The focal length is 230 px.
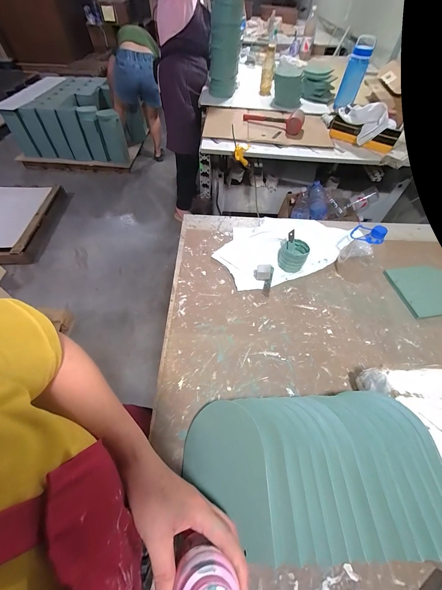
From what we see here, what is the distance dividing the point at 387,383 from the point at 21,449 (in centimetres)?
45.8

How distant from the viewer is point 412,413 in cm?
33.7

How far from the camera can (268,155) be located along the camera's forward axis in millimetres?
1099

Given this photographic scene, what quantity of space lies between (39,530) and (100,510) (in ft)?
0.171

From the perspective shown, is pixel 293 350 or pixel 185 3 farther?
pixel 185 3

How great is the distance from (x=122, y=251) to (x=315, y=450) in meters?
1.953

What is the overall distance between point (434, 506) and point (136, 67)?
3.040 m

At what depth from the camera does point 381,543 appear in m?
0.253

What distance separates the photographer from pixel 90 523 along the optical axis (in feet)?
0.557

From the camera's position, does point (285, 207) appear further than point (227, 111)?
Yes

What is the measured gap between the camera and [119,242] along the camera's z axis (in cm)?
201.7

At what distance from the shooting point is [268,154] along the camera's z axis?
109.6 cm

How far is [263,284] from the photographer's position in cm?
59.3

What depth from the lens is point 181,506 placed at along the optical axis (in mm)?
235

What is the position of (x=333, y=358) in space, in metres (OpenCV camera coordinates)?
(0.239, 0.134, 0.493)

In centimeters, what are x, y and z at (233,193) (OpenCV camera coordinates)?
(8.5, -69.9, 159.5)

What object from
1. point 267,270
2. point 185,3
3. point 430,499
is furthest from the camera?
point 185,3

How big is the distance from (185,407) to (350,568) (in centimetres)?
31.4

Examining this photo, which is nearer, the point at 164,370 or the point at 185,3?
the point at 164,370

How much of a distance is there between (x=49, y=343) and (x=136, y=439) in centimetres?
14.5

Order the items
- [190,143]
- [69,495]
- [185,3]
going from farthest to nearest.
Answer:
[190,143] > [185,3] > [69,495]

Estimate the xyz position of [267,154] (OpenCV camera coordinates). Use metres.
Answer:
(0.222, -0.663, 1.099)

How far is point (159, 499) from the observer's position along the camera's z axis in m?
0.236
